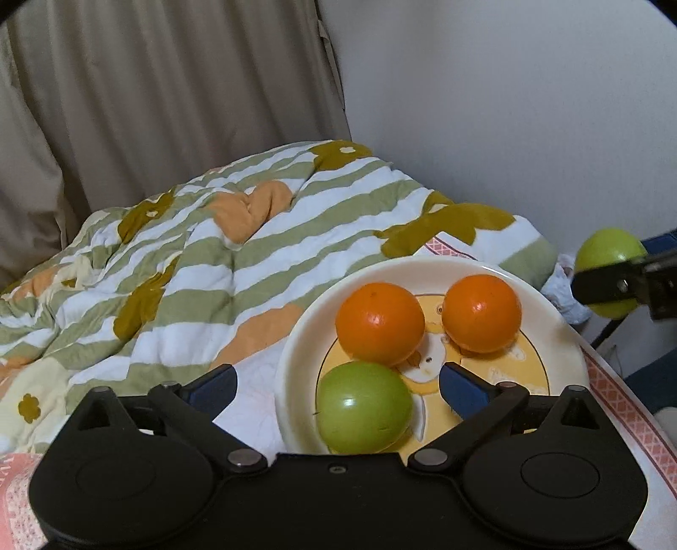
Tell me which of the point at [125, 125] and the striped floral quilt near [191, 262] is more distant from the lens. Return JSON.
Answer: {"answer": "point at [125, 125]"}
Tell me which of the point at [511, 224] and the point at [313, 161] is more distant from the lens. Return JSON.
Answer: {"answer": "point at [313, 161]"}
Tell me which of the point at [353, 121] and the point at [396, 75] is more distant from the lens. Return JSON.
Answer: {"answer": "point at [353, 121]"}
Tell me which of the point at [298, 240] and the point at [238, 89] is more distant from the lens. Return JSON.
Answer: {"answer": "point at [238, 89]"}
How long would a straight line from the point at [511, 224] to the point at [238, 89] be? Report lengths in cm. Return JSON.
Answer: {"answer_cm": 107.7}
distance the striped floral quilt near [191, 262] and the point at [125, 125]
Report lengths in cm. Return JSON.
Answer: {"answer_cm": 79.2}
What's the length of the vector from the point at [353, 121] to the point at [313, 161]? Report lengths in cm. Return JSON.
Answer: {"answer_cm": 38.1}
